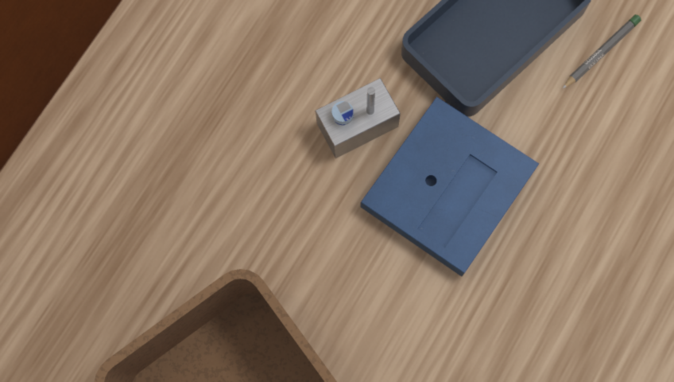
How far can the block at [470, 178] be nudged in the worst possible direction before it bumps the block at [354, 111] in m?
0.014m.

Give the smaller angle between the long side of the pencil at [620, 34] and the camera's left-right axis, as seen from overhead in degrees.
43°.

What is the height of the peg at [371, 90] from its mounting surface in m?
0.049m.

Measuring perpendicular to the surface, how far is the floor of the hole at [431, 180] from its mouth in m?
0.011m.

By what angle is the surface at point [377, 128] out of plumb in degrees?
1°.

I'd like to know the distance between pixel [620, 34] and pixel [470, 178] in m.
0.195m.

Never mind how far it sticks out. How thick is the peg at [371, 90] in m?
0.007m.

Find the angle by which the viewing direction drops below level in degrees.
76°.

